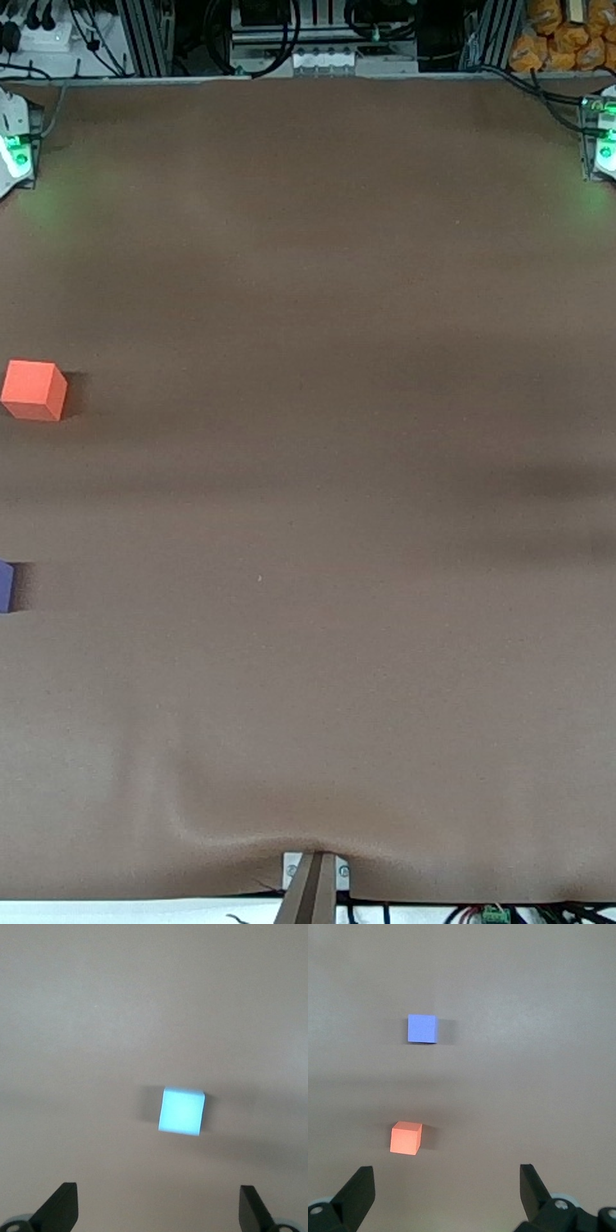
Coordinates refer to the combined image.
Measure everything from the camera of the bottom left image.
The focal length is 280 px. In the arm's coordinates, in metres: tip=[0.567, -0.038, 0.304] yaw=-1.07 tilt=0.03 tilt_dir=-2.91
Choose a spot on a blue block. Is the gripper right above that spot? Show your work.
Blue block: pixel (181, 1112)
Spot straight below the gripper: (170, 1120)
Offset right in the picture ≈ 0.016 m
Offset up in the picture ≈ 0.012 m
Picture right, in the arm's axes = (cos(yaw), sin(yaw)) = (cos(-1.07), sin(-1.07)) = (0.480, -0.877)
Picture up, in the arm's axes = (-sin(yaw), cos(yaw)) = (0.877, 0.480)
Move = offset right * picture right + offset up * picture up = 0.016 * (0.480, -0.877) + 0.012 * (0.877, 0.480) = (0.018, -0.008) m
Target = tip + move = (0.567, -0.038) + (0.018, -0.008) = (0.585, -0.046) m
Length of the move = sqrt(0.018^2 + (-0.008)^2) = 0.01970 m
Lined up (within 0.02 m)? 0.01970 < 0.02, so yes
